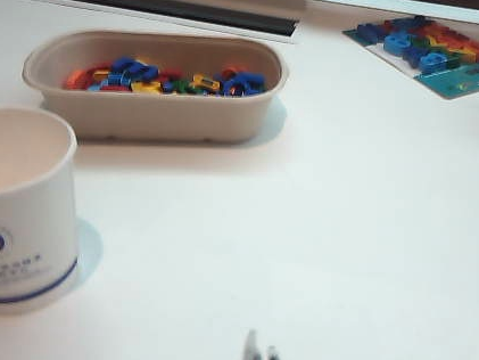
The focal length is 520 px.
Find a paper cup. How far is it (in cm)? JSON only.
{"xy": [9, 214], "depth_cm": 21.7}
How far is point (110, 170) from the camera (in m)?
0.361
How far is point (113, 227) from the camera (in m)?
0.316
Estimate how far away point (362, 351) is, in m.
0.263
